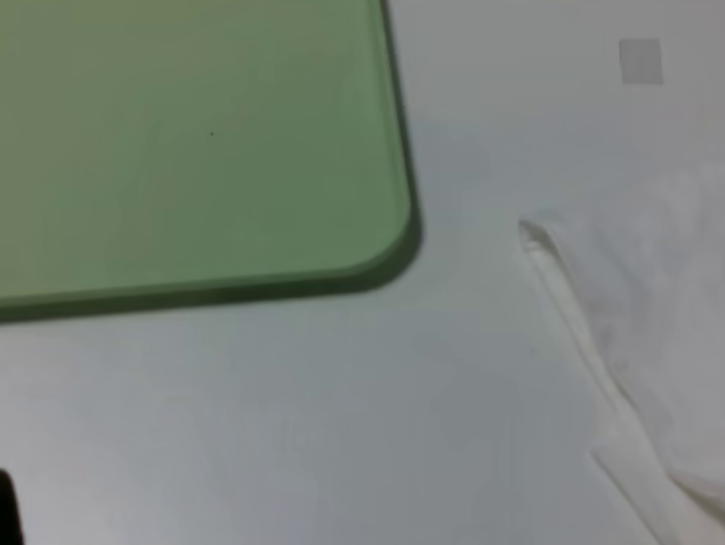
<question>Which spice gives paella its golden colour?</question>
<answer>Saffron</answer>
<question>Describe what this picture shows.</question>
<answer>A green board or tray with a rounded corner lies on a pale surface, with a folded white cloth to the right and a small grey square near the top right.</answer>
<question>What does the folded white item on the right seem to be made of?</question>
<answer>Fabric</answer>
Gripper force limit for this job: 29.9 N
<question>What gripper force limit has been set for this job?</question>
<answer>The gripper force limit is 29.9 N.</answer>
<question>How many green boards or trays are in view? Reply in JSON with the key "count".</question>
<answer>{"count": 1}</answer>
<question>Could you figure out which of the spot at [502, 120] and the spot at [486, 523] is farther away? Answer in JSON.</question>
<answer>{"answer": "spot at [502, 120]"}</answer>
